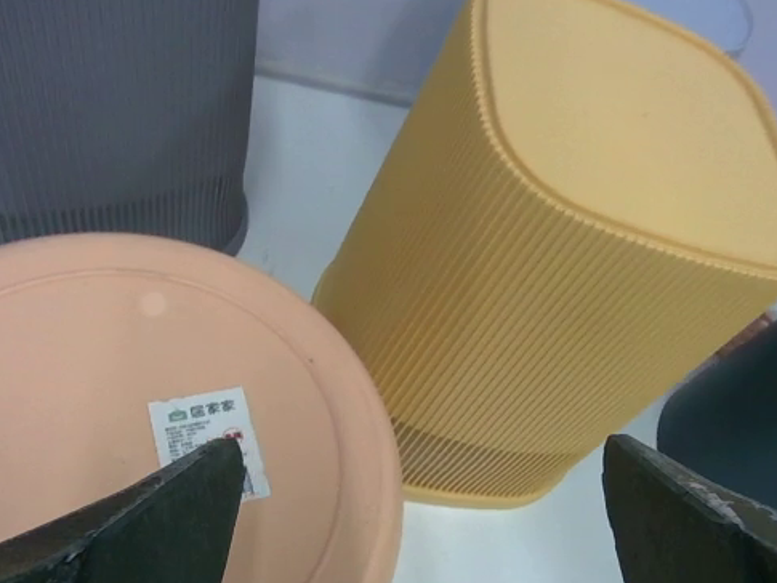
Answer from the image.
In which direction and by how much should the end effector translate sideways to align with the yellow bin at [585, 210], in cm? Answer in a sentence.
To be in line with the yellow bin at [585, 210], the fingertips should slide 7 centimetres to the right.
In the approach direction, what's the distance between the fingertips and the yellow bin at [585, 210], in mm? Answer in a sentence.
The along-axis distance from the fingertips to the yellow bin at [585, 210] works out to 139 millimetres.
